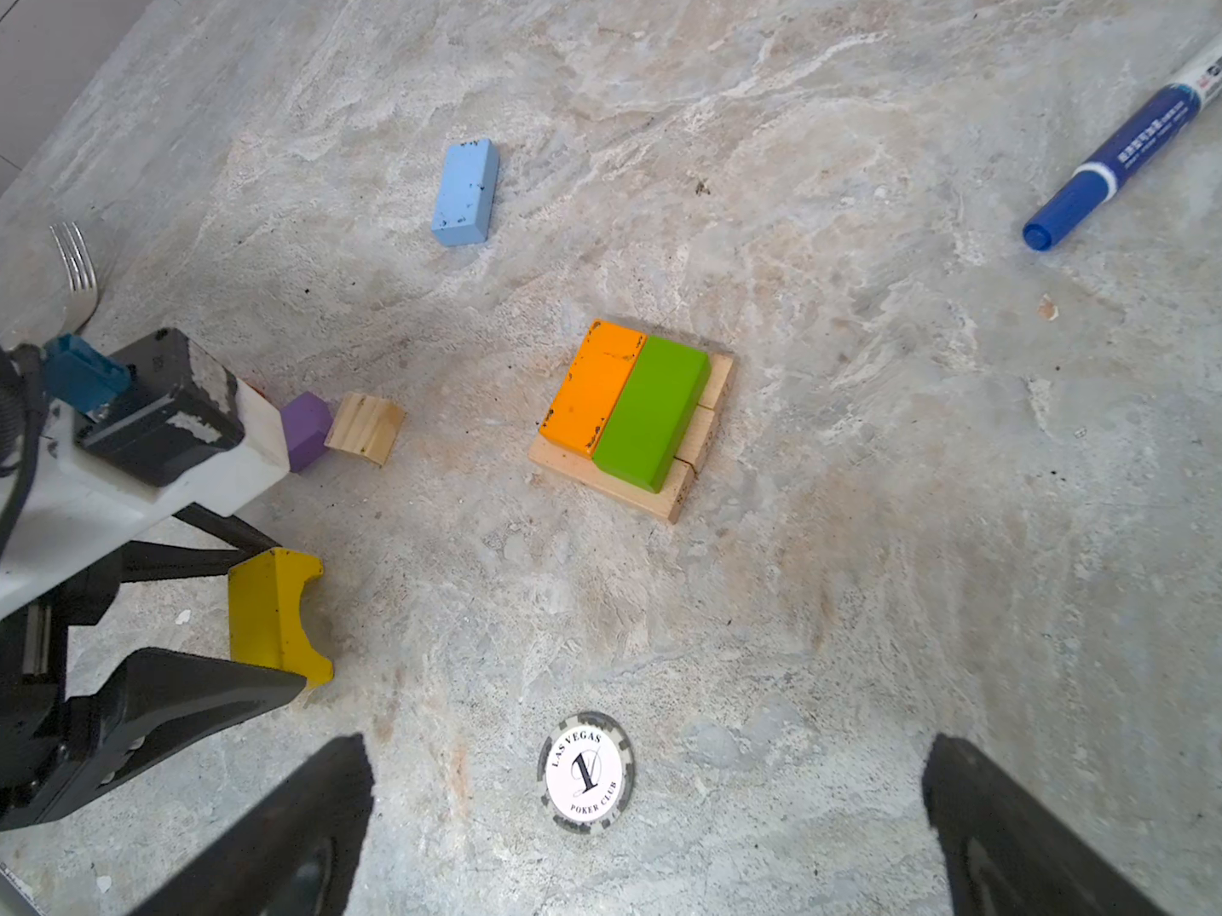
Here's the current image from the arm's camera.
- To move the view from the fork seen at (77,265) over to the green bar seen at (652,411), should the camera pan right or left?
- Right
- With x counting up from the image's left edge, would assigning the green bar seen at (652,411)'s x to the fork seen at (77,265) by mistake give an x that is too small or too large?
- Too large
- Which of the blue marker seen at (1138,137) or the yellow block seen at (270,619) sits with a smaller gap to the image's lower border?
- The yellow block
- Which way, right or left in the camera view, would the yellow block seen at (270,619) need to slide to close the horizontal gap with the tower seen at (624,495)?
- Right
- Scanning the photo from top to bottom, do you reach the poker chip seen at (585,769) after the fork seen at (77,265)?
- Yes
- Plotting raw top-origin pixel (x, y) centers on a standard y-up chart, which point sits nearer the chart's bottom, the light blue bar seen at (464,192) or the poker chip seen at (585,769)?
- The light blue bar
